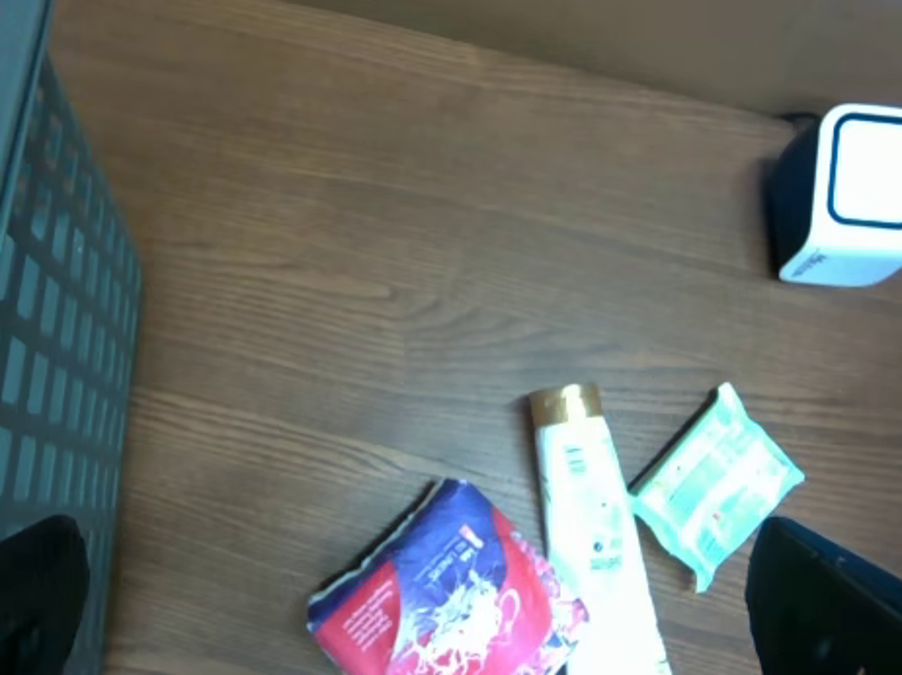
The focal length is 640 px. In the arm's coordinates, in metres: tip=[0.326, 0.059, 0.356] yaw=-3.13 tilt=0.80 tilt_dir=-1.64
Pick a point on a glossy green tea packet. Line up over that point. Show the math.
Glossy green tea packet: at (719, 482)
Going straight down, the gripper lands at: (357, 551)
Offset right in the image: about 0.256 m
Offset up in the image: about 0.048 m
Image right, in the arm's axes = (cos(yaw), sin(yaw)) = (cos(-3.13), sin(-3.13)) = (-1.000, -0.012)
Image up, in the arm's axes = (-sin(yaw), cos(yaw)) = (0.012, -1.000)
Move = offset right * image right + offset up * image up = 0.256 * (-1.000, -0.012) + 0.048 * (0.012, -1.000) = (-0.255, -0.051) m
Target = tip + move = (0.326, 0.059) + (-0.255, -0.051) = (0.071, 0.008) m
Distance to move = sqrt((-0.255)^2 + (-0.051)^2) = 0.260 m
Lined up to begin with (within 0.02 m)? 0.260 >= 0.02, so no
